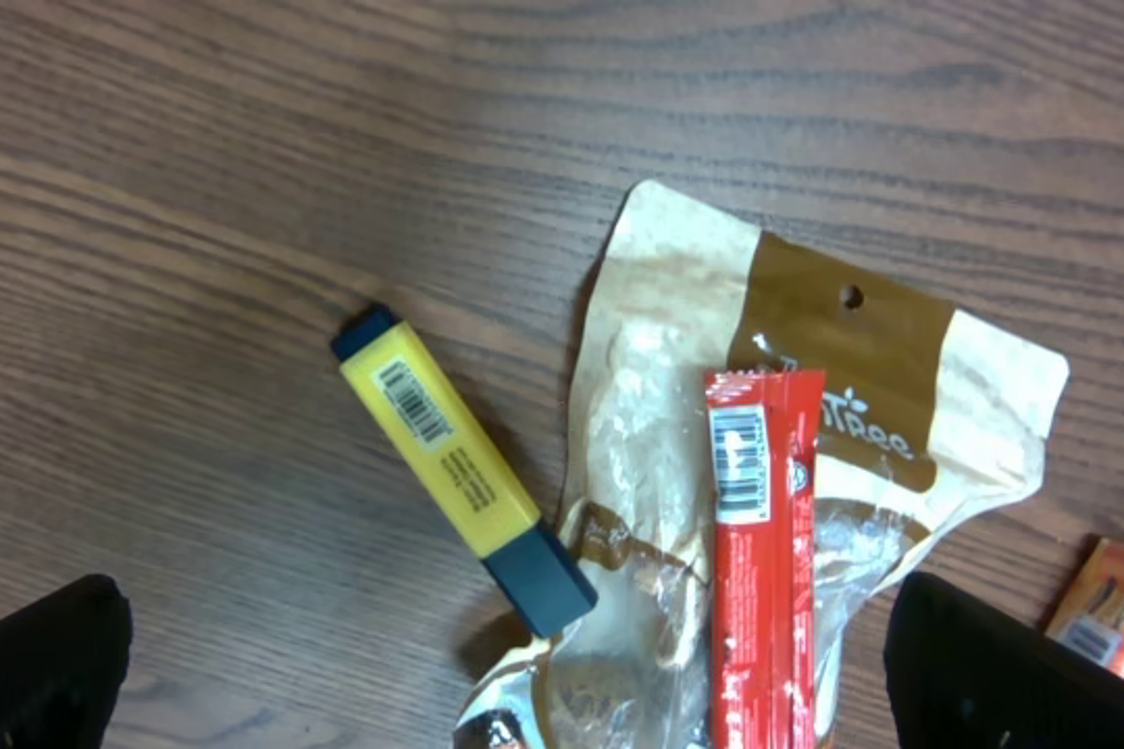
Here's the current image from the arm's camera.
(1) For someone facing the lens head-on, which arm, right or left, would have to reach across their body to touch the barcode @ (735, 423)?
Solution: Right.
(2) Does dragging the barcode leftward take it away from the middle of the image?
Solution: No.
